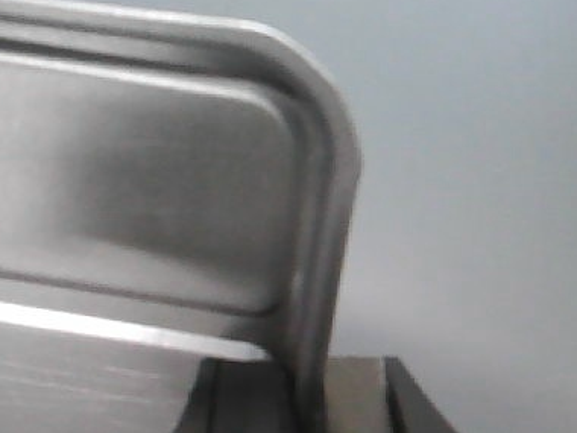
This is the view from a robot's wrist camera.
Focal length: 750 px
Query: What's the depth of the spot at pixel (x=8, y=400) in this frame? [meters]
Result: 0.131
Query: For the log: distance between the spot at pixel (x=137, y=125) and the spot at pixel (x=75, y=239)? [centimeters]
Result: 2.2
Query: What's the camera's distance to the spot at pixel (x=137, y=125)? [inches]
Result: 4.5
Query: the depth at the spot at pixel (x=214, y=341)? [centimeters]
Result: 12.3
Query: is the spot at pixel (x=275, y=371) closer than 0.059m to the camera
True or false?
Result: false
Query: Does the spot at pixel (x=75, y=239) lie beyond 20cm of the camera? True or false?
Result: false
